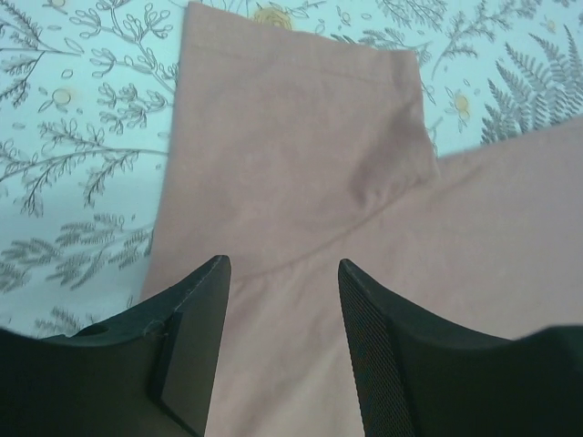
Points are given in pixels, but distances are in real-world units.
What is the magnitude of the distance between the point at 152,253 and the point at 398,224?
6.82 inches

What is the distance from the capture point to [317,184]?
9.72 inches

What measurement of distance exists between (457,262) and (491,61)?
0.552 ft

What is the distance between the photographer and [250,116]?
0.233m

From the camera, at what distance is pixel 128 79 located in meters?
0.212

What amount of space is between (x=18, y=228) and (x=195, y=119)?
0.386 feet

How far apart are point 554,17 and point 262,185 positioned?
30.5 cm

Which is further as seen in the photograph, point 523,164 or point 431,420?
point 523,164

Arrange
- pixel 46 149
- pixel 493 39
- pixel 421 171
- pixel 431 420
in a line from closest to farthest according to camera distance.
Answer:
pixel 431 420, pixel 46 149, pixel 421 171, pixel 493 39

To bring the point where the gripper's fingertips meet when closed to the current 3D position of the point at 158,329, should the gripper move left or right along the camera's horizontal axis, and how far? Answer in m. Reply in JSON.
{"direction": "left", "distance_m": 0.026}

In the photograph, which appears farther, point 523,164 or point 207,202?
point 523,164

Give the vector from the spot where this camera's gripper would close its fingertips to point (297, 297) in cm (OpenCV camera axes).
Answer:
(1.0, 3.3, 9.4)

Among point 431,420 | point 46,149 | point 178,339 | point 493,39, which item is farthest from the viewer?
point 493,39

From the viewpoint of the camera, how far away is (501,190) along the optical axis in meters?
0.295

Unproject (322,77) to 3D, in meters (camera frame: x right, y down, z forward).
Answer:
(0.027, -0.100, 0.247)

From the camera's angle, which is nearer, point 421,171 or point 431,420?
point 431,420

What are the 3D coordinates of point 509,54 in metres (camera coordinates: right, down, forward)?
(0.190, -0.141, 0.297)

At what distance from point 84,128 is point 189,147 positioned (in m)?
0.060

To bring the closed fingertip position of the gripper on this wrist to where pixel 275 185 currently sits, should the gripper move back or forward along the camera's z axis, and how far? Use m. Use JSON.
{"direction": "forward", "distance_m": 0.089}

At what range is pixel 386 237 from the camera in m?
0.263

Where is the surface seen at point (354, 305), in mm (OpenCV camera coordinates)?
(22, 26, 112)

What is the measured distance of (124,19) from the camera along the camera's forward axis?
211mm

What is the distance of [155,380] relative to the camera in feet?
0.227

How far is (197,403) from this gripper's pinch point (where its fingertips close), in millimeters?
64

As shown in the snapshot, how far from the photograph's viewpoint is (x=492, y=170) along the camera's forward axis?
0.292m

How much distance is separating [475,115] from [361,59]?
10.8cm

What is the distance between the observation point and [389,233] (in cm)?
26.4
